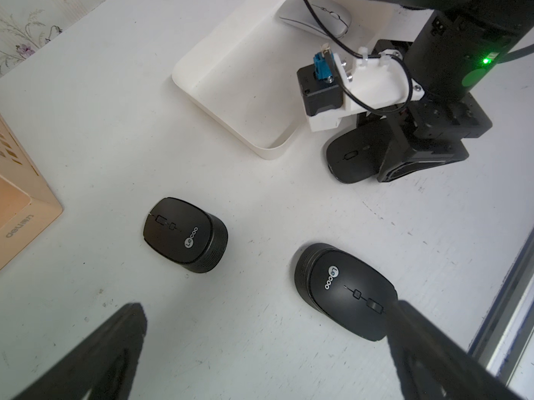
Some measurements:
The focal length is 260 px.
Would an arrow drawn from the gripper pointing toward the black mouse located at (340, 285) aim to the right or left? right
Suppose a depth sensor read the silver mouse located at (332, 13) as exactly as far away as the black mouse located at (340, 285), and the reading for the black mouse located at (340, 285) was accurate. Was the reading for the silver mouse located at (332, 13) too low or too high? too low
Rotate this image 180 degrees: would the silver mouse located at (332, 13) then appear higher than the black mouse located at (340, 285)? no
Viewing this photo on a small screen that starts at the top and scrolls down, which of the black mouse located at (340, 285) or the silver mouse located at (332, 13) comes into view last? the black mouse
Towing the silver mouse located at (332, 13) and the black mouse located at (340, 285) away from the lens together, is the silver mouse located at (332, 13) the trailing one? no
